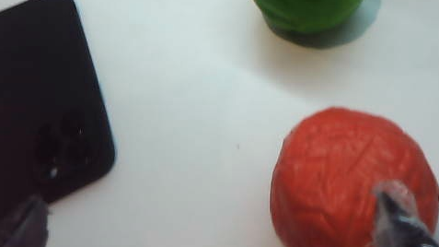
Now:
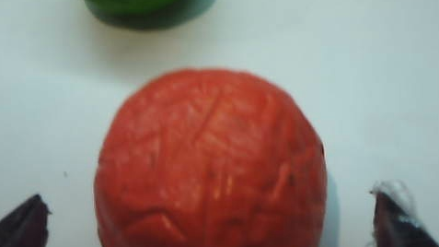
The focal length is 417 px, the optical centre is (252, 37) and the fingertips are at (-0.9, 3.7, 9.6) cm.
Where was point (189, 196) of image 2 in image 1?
[340, 208]
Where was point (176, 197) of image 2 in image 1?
[332, 206]
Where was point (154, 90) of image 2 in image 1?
[322, 123]
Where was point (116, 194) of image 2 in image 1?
[292, 190]
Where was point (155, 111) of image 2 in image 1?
[323, 140]
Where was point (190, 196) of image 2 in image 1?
[341, 208]
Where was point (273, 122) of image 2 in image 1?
[407, 172]
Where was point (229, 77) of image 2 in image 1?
[378, 129]
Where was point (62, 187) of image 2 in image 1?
[235, 155]
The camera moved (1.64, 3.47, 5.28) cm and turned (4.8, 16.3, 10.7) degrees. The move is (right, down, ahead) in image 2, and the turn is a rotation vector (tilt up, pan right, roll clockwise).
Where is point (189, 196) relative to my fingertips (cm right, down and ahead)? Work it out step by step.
Match in image 1: (340, 208)
Lens distortion: small
Corrected for the turn = (340, 208) rotated by (-4.8, -16.3, -10.7) degrees = (255, 236)
Parallax in x = 255 - 189 = 66 px
Pixels from centre = 255 - 252 = 3 px
Depth = (focal length · move right - pixels from centre · move ahead) / parallax = (417 · 1.64 - 3 · 5.28) / 66 = (683.88 - 15.84) / 66 = 668.04 / 66 = 10.1 cm
Right of the camera = (x - centre x) · depth / focal length = (189 - 252) · 10.1 / 417 = -1.5 cm
Down from the camera = (y - centre y) · depth / focal length = (196 - 37) · 10.1 / 417 = 3.9 cm
From the fingertips = (right, down, depth) - fingertips = (-1.5, 3.9, 10.1) - (-0.9, 3.7, 9.6) = (-0.6, 0.2, 0.5) cm
Between the fingers? yes
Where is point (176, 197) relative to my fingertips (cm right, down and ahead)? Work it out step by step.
Match in image 1: (332, 206)
Lens distortion: small
Corrected for the turn = (332, 206) rotated by (-4.8, -16.3, -10.7) degrees = (247, 236)
Parallax in x = 247 - 176 = 71 px
Pixels from centre = 247 - 252 = -5 px
Depth = (focal length · move right - pixels from centre · move ahead) / parallax = (417 · 1.64 - (-5) · 5.28) / 71 = (683.88 - (-26.4)) / 71 = 710.28 / 71 = 10.0 cm
Right of the camera = (x - centre x) · depth / focal length = (176 - 252) · 10.0 / 417 = -1.8 cm
Down from the camera = (y - centre y) · depth / focal length = (197 - 37) · 10.0 / 417 = 3.8 cm
From the fingertips = (right, down, depth) - fingertips = (-1.8, 3.8, 10.0) - (-0.9, 3.7, 9.6) = (-0.9, 0.1, 0.4) cm
Between the fingers? yes
